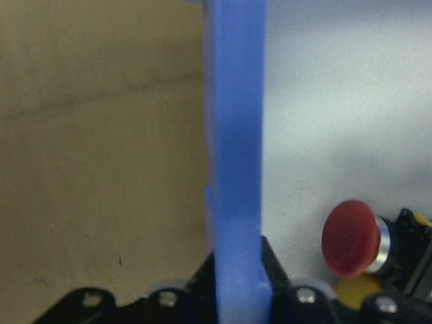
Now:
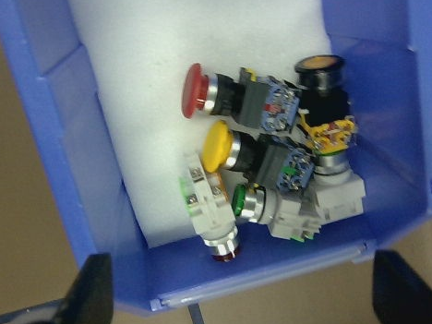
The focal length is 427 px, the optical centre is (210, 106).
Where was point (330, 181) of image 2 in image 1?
out of view
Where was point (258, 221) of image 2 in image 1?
out of view
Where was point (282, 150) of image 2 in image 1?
out of view
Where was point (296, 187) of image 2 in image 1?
out of view
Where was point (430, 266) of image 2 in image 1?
out of view
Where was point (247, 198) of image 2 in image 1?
out of view
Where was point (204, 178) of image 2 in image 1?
out of view
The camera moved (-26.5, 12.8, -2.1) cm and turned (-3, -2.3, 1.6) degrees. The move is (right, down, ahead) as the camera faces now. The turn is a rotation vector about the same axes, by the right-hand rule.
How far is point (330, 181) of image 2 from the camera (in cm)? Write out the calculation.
Match in image 1: out of view, so can't triangulate
Estimated depth ~ 31.3 cm
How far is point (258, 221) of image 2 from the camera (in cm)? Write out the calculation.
Match in image 1: out of view, so can't triangulate
Estimated depth ~ 30.9 cm
